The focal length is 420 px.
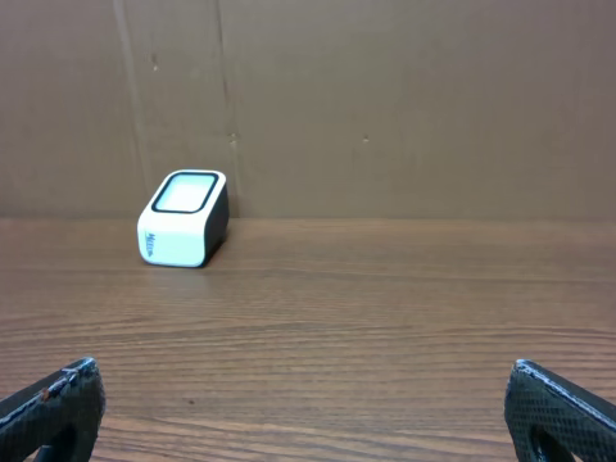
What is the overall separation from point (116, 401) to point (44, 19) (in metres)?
0.533

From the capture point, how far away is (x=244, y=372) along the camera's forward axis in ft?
1.153

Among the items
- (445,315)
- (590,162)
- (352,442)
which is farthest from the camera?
(590,162)

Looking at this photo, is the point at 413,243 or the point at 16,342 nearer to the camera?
the point at 16,342

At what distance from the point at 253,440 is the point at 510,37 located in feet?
1.782

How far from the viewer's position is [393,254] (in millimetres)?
531

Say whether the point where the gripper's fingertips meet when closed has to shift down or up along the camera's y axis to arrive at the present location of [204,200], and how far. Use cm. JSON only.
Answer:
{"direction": "up", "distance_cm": 7.3}

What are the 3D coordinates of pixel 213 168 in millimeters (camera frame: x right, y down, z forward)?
(-144, -95, 633)

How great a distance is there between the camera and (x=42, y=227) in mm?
653

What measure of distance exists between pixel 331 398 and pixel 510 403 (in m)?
0.249

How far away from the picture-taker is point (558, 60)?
531 mm

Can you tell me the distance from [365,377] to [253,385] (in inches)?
3.60

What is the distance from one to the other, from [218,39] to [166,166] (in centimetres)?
20.4

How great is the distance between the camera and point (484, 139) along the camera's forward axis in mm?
581

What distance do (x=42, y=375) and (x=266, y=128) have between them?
405 millimetres

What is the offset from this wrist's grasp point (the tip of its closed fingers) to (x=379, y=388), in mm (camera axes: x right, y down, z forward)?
(58, 91, 237)

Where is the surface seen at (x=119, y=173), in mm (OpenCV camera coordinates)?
(-297, -90, 650)

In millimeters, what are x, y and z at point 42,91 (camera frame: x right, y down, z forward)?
(-394, -207, 606)

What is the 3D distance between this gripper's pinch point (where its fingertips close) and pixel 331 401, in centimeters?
24.7

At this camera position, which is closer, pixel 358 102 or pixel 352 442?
pixel 352 442

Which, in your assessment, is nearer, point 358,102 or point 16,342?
point 16,342

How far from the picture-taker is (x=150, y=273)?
0.506 metres

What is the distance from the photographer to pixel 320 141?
0.603 meters

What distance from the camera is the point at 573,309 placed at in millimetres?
417

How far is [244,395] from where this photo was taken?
328 mm

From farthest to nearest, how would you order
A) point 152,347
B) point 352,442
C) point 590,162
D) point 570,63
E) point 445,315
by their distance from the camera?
1. point 590,162
2. point 570,63
3. point 445,315
4. point 152,347
5. point 352,442

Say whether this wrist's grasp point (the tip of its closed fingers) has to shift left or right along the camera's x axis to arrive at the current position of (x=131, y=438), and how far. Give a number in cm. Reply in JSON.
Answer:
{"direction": "left", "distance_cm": 12.5}
